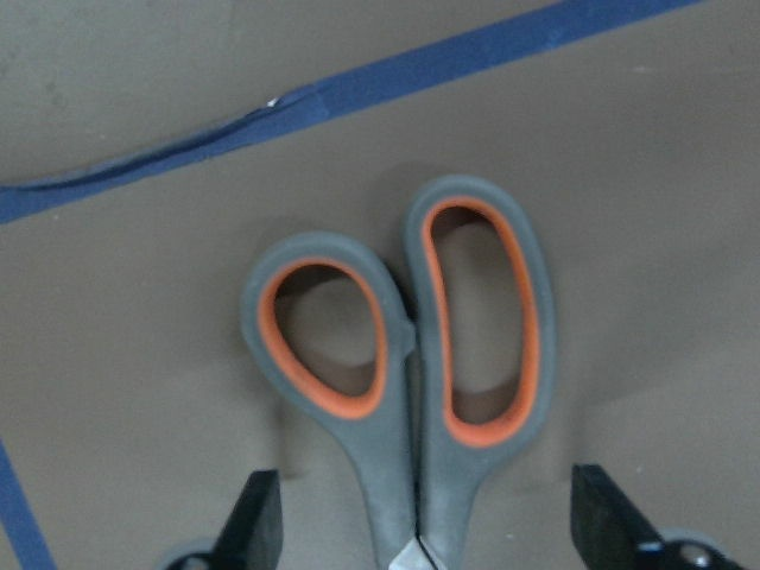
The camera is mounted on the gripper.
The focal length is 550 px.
1. How far away from the fingertips is the scissors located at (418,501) (millimeters)?
12
